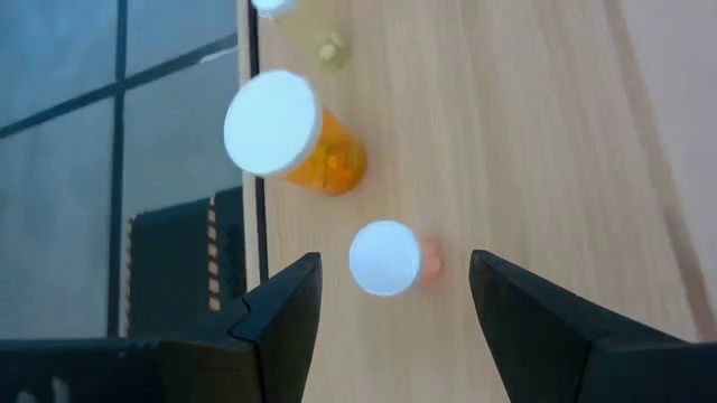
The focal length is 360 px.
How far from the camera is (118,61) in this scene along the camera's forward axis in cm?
172.0

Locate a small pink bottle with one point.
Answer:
(385, 260)

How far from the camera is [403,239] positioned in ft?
0.42

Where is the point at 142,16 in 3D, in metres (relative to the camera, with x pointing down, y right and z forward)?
(-0.903, -1.048, 1.714)

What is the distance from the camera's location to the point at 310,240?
7.95 inches

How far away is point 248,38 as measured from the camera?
260 millimetres

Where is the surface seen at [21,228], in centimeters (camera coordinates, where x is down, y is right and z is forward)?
(11.8, -167.5, 176.7)

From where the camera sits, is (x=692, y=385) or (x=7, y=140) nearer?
(x=692, y=385)

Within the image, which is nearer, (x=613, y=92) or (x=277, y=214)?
(x=613, y=92)

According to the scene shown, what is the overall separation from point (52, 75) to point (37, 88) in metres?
0.12

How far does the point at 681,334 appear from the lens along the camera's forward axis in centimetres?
13.8

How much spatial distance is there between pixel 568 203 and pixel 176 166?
155.0 cm

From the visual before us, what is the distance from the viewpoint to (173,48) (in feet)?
5.23

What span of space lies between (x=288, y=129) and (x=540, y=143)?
0.12 m

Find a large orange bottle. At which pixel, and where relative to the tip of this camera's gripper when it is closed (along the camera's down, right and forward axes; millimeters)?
(325, 166), offset (-37, -27, 58)

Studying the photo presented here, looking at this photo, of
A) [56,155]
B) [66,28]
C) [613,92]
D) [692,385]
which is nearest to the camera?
[692,385]

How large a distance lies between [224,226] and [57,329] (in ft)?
4.98

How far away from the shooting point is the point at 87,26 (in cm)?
186.3

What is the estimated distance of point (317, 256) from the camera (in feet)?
0.34
